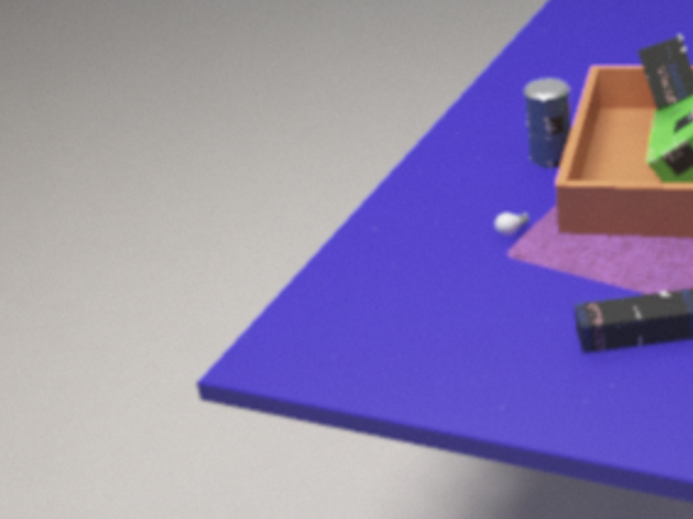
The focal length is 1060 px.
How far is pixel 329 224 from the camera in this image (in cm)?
295.5

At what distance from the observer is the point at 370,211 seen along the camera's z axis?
1.53 meters

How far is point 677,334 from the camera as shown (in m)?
1.17

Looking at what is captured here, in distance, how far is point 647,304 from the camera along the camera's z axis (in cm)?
118.0

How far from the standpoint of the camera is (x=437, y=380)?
47.02 inches

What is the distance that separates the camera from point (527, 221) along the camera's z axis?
1.42 m

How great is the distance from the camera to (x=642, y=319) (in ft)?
3.81

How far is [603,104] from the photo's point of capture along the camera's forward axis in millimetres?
1694

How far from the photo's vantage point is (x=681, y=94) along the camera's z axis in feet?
4.79
